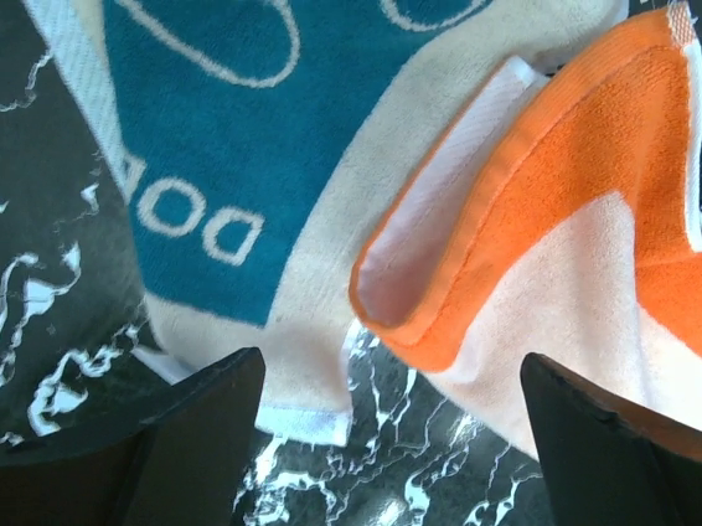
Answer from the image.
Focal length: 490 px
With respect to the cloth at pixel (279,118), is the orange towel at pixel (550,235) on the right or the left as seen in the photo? Right.
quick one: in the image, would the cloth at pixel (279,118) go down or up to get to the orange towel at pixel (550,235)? Down.
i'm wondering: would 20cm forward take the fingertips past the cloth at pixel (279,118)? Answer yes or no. Yes.
